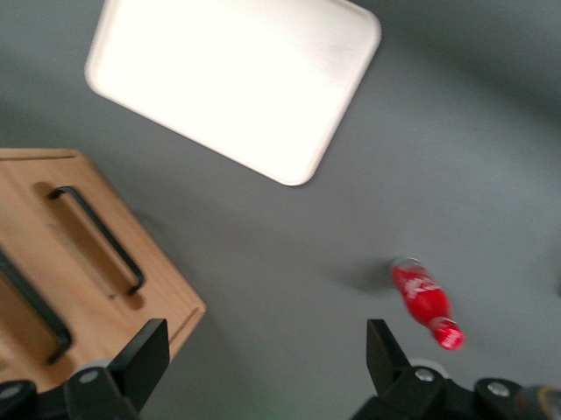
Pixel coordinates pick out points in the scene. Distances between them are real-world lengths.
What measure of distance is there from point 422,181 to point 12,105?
0.67 metres

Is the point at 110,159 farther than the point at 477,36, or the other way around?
the point at 110,159

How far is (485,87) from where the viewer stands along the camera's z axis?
0.48 m

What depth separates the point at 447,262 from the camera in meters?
0.53

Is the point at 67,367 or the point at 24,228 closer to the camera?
the point at 67,367

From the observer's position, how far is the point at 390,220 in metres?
0.53

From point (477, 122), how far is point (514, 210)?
147 millimetres

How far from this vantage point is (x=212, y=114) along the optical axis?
0.52 meters

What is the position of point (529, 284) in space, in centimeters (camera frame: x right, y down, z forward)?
(38.5, 11.8, 52.6)

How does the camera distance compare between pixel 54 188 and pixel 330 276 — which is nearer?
pixel 54 188

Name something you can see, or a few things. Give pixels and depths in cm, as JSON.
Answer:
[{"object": "red bottle", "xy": [424, 301], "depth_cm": 41.4}, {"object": "cream tray", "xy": [237, 80], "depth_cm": 50.8}]

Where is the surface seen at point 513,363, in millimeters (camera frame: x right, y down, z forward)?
(380, 255, 555)

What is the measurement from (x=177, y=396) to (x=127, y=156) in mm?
456

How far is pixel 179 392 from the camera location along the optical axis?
2.081ft

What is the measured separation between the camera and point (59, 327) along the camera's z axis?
1.039 feet

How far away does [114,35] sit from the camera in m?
0.51

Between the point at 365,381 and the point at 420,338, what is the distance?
12.4 cm

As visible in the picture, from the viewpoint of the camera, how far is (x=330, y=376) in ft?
1.95
